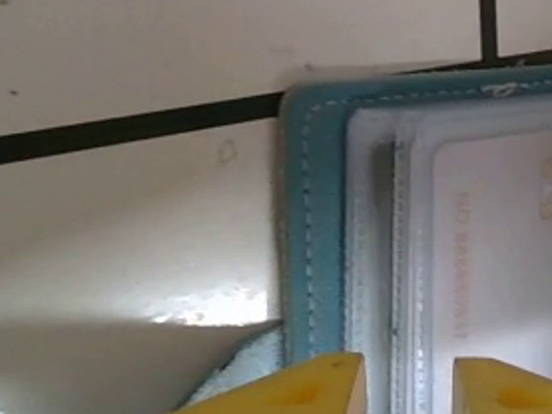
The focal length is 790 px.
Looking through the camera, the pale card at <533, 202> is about 5.7 inches away.
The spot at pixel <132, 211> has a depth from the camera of 4.9 inches.
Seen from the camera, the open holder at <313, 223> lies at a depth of 5.2 inches.
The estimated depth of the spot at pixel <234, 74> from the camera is 4.9 inches.
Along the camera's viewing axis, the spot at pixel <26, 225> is 4.7 inches out.
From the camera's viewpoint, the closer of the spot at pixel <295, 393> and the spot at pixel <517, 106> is the spot at pixel <295, 393>.
